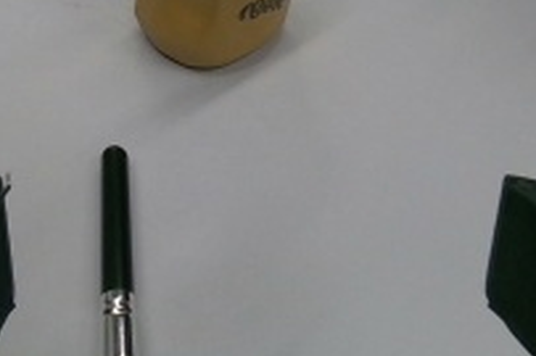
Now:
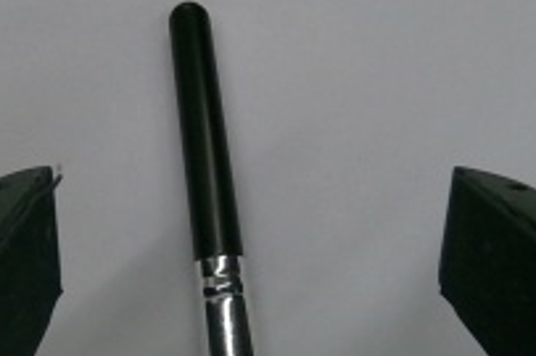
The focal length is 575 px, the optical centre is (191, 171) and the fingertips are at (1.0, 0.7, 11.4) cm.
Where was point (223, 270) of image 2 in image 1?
[119, 301]
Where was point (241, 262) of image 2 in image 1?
[132, 297]
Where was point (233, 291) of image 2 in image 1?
[125, 313]
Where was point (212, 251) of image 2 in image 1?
[113, 285]
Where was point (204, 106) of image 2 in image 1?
[116, 206]
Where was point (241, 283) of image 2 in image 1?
[130, 309]
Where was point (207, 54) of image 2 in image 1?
[123, 176]
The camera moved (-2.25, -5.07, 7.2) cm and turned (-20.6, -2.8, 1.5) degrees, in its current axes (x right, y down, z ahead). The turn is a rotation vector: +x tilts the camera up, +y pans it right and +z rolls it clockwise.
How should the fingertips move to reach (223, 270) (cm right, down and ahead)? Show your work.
In image 1: (119, 301)
Lens distortion: small
With the camera's turn undone = (119, 301) rotated by (20.6, 2.8, -1.5) degrees = (149, 93)
Parallax in y = 93 - 270 = -177 px
Pixels from centre = 93 - 171 = -78 px
Depth = (focal length * move down - pixels from centre * move ahead) / parallax = (575 * (-5.07) - (-78) * 7.2) / (-177) = (-2915.25 - (-561.6)) / (-177) = -2353.65 / (-177) = 13.3 cm
Right of the camera = (x - centre x) * depth / focal length = (223 - 191) * 13.3 / 575 = 0.7 cm
Down from the camera = (y - centre y) * depth / focal length = (270 - 171) * 13.3 / 575 = 2.3 cm
Offset = (right, down, depth) - fingertips = (0.7, 2.3, 13.3) - (1.0, 0.7, 11.4) = (-0.3, 1.6, 1.9) cm
Between the fingers? no
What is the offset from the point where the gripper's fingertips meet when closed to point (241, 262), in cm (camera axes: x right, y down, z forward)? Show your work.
In image 1: (132, 297)
Lens distortion: small
With the camera's turn undone = (132, 297) rotated by (20.6, 2.8, -1.5) degrees = (162, 89)
Parallax in y = 89 - 262 = -173 px
Pixels from centre = 89 - 171 = -82 px
Depth = (focal length * move down - pixels from centre * move ahead) / parallax = (575 * (-5.07) - (-82) * 7.2) / (-173) = (-2915.25 - (-590.4)) / (-173) = -2324.85 / (-173) = 13.4 cm
Right of the camera = (x - centre x) * depth / focal length = (241 - 191) * 13.4 / 575 = 1.2 cm
Down from the camera = (y - centre y) * depth / focal length = (262 - 171) * 13.4 / 575 = 2.1 cm
Offset = (right, down, depth) - fingertips = (1.2, 2.1, 13.4) - (1.0, 0.7, 11.4) = (0.2, 1.4, 2.0) cm
Between the fingers? no
